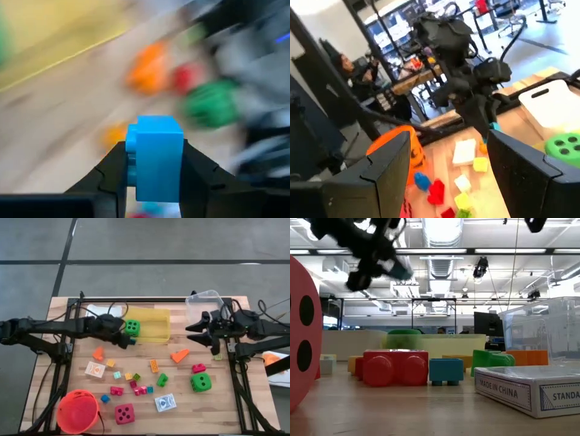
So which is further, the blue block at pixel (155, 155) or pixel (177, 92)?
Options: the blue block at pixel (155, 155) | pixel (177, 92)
pixel (177, 92)
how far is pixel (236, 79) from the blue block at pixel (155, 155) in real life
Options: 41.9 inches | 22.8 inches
22.8 inches
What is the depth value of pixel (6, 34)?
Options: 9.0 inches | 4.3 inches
9.0 inches
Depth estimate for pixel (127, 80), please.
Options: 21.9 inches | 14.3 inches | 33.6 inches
14.3 inches
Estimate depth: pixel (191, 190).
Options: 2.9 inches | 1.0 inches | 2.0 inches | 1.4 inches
2.9 inches
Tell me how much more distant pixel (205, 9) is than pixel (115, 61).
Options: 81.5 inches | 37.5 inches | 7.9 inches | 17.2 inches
7.9 inches
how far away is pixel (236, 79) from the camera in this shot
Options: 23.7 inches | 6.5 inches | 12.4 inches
23.7 inches
